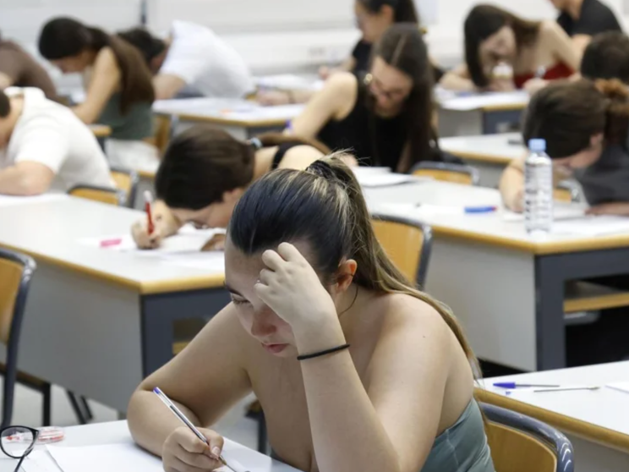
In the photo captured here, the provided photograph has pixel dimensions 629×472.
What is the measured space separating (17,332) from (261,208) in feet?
5.10

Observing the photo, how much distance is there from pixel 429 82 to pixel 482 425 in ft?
10.4

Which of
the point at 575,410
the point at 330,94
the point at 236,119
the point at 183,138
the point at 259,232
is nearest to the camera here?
the point at 259,232

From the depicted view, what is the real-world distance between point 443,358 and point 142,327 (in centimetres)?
154

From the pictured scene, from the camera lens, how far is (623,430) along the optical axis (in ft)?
7.00

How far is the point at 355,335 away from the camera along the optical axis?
6.39ft

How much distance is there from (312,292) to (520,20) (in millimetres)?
5955

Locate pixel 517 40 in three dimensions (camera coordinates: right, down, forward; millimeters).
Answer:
(1080, -1039, 7477)

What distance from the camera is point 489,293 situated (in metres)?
3.76

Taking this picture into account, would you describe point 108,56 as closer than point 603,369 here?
No

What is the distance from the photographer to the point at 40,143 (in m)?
4.87

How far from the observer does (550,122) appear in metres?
3.70

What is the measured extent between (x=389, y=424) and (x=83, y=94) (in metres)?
6.29

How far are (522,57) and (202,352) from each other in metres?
5.77

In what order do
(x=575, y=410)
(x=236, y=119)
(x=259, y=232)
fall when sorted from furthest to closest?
(x=236, y=119) > (x=575, y=410) > (x=259, y=232)

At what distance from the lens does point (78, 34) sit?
6.85 meters

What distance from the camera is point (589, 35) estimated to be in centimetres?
820

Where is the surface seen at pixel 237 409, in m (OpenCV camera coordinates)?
(-0.18, 0.41, 3.34)

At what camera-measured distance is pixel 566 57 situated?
7527mm

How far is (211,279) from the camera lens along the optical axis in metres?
3.35

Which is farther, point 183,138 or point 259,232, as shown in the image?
point 183,138

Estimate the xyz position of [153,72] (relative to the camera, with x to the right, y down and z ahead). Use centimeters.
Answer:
(-90, -92, 791)

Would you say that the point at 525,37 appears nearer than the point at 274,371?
No
